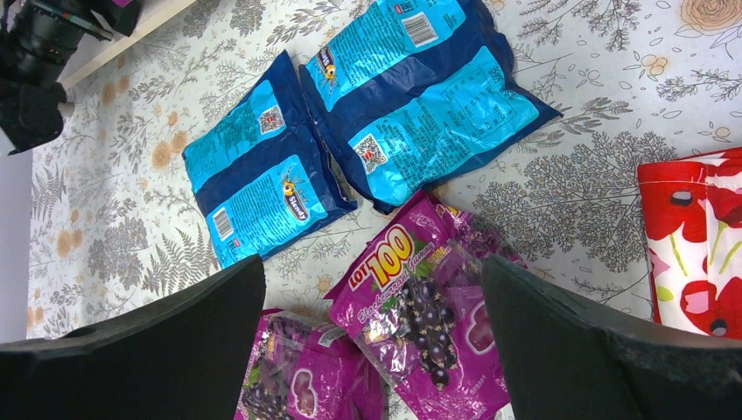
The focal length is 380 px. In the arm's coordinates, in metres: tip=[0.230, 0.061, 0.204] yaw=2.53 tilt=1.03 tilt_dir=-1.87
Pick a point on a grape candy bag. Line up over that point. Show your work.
Grape candy bag: pixel (312, 380)
Going straight down, the gripper lands at: (471, 251)
Error right in the image ≈ -0.123 m
Error up in the image ≈ -0.106 m
Image right, in the arm's axes = (cos(yaw), sin(yaw)) = (cos(2.53), sin(2.53)) = (-0.819, 0.574)
Image up, in the arm's axes = (-sin(yaw), cos(yaw)) = (-0.574, -0.819)
Move = error right × image right + error up × image up = -0.123 × (-0.819, 0.574) + (-0.106) × (-0.574, -0.819) = (0.162, 0.016) m
Goal = tip + move = (0.230, 0.061) + (0.162, 0.016) = (0.392, 0.077) m
Distance to move = √(0.162² + 0.016²) = 0.163 m
Lined up before moving (within 0.02 m)? 0.163 ≥ 0.02, so no
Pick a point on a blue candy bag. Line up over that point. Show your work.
Blue candy bag: pixel (266, 190)
Going straight down, the gripper lands at: (471, 251)
Error right in the image ≈ -0.207 m
Error up in the image ≈ 0.062 m
Image right, in the arm's axes = (cos(yaw), sin(yaw)) = (cos(2.53), sin(2.53)) = (-0.819, 0.574)
Image up, in the arm's axes = (-sin(yaw), cos(yaw)) = (-0.574, -0.819)
Move = error right × image right + error up × image up = -0.207 × (-0.819, 0.574) + 0.062 × (-0.574, -0.819) = (0.134, -0.170) m
Goal = tip + move = (0.230, 0.061) + (0.134, -0.170) = (0.364, -0.109) m
Distance to move = √(0.134² + (-0.170)²) = 0.216 m
Lined up before moving (within 0.02 m)? 0.216 ≥ 0.02, so no
